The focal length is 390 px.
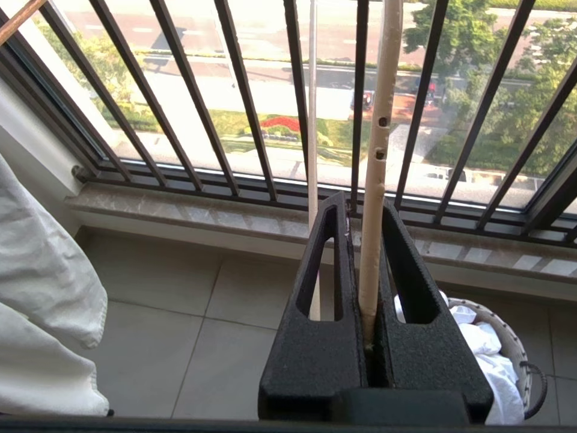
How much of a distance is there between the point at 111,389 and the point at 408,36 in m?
1.428

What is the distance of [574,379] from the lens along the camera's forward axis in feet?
3.949

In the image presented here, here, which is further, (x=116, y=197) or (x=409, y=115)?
(x=116, y=197)

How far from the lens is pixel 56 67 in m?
1.027

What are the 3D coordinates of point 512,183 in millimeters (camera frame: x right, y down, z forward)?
(615, -92, 1034)

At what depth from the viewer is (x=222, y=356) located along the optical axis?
55.03 inches

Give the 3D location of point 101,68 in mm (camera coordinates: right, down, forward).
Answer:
(-450, -356, 987)

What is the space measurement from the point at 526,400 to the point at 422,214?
56.0cm

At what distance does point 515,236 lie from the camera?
44.32 inches

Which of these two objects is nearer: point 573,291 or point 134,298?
point 573,291

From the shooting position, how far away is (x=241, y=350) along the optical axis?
1.398 meters

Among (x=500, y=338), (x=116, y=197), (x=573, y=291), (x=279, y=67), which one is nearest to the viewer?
(x=279, y=67)

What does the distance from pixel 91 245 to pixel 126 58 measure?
99.0 centimetres

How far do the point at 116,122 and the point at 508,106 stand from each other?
1053mm

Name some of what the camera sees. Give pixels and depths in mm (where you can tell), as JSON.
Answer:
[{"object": "laundry basket", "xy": [515, 348], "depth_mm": 971}, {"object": "white garment", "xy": [491, 361], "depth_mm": 921}, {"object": "hanger", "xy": [376, 180]}]

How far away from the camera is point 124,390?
1.396m

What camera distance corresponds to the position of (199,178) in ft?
4.450

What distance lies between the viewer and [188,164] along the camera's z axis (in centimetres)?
122.3
